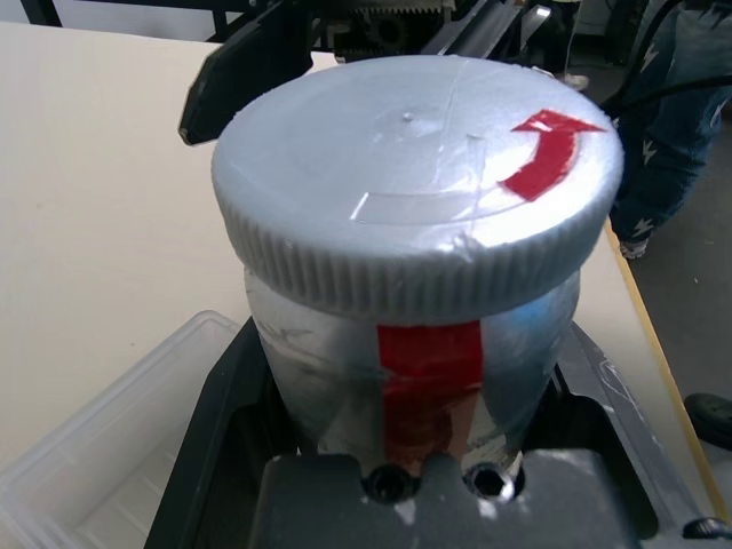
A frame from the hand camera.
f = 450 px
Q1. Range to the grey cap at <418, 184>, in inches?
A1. 2.4

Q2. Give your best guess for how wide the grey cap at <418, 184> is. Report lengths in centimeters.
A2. 5.5

